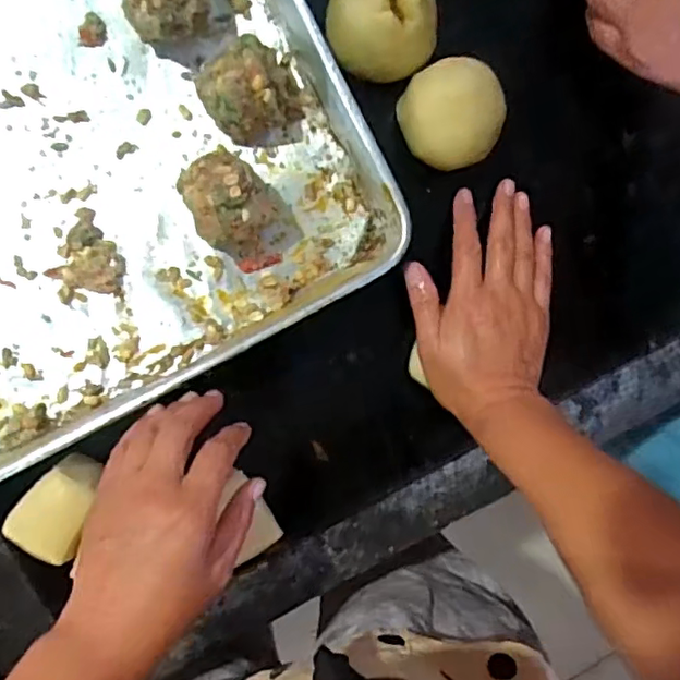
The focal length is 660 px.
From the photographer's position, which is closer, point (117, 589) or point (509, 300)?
point (117, 589)

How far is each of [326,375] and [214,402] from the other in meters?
0.11

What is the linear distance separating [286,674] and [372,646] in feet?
0.20

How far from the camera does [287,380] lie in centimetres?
49.9

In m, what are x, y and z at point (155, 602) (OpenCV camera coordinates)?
(-0.094, 0.133, 0.335)

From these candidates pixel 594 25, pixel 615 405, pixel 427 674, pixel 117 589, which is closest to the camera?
pixel 117 589

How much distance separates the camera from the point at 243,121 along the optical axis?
43.1 centimetres

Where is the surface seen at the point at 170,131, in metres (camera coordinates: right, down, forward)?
(-0.118, -0.146, 0.460)

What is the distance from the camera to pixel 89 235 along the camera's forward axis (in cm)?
44.7

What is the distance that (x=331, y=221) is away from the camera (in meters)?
0.47

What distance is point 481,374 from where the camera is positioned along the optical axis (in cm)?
45.2

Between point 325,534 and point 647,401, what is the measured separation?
0.951 feet

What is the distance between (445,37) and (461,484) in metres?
0.35

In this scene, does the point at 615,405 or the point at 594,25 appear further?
the point at 615,405

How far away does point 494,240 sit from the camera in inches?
18.88

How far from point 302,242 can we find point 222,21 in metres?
0.16

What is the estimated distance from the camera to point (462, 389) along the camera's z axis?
45.3 centimetres

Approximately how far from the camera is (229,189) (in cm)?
41.1

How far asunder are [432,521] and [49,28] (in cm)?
45.4

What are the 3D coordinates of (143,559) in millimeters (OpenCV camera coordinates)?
(-102, 113, 341)

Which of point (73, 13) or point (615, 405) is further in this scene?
point (615, 405)

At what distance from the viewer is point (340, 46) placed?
454mm

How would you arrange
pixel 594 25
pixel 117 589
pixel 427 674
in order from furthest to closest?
pixel 594 25 → pixel 427 674 → pixel 117 589
